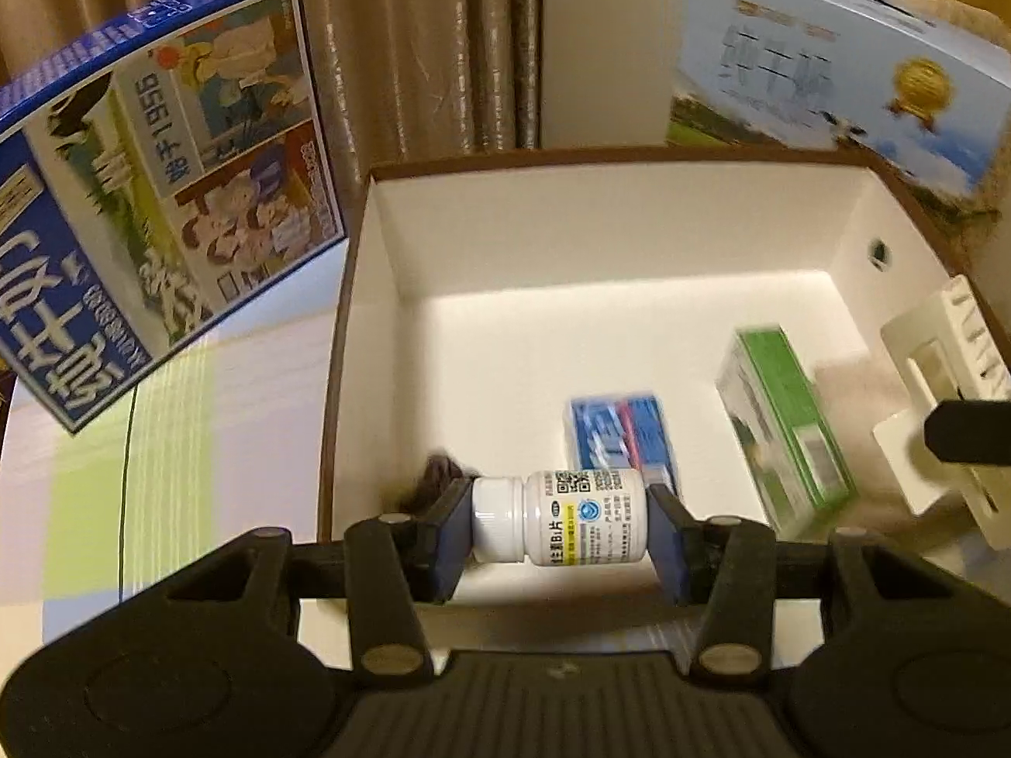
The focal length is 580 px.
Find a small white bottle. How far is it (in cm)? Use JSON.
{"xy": [548, 518], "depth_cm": 14.1}
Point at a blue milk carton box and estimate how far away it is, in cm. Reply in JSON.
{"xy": [143, 179], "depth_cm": 27.1}
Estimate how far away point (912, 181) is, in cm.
38.9
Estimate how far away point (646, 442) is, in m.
0.31
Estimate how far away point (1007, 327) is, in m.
0.77
